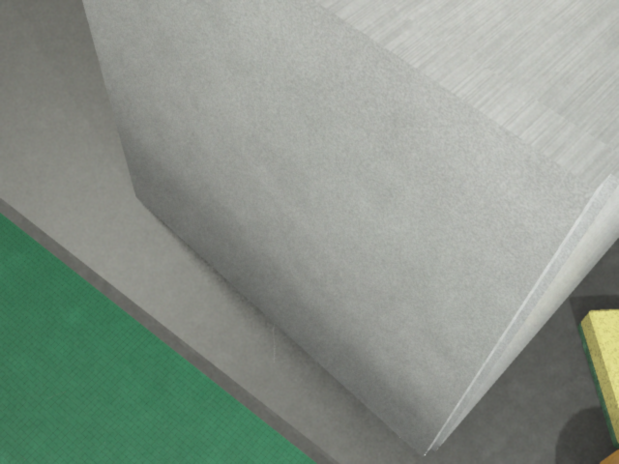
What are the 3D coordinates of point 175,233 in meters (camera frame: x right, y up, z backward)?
(-0.099, -0.001, -0.529)

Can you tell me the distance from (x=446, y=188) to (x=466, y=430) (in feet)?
0.82

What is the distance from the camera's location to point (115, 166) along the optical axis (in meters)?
0.56

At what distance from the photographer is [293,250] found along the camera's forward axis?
39.4 cm

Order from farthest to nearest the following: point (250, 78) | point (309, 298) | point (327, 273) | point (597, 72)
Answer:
point (309, 298)
point (327, 273)
point (250, 78)
point (597, 72)

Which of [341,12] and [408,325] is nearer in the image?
[341,12]

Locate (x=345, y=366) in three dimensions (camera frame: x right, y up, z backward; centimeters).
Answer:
(2.3, -8.4, -44.7)

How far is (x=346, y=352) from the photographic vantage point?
0.43 m

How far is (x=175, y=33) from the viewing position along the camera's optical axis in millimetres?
336

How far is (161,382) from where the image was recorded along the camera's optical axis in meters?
1.24

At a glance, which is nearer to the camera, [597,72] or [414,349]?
[597,72]

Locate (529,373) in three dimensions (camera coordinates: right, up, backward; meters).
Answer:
(0.148, -0.096, -0.482)

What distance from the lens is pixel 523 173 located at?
0.23 m

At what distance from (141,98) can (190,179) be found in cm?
5.7

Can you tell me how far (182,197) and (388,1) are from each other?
0.25 m

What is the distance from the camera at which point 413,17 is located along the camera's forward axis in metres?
0.25

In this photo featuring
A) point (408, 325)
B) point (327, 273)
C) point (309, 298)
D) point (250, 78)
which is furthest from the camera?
point (309, 298)

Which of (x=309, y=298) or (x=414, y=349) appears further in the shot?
(x=309, y=298)

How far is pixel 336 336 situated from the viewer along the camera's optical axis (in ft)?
1.40

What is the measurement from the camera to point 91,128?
58.0 cm

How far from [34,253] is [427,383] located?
3.798 ft

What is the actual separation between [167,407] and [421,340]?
0.95m
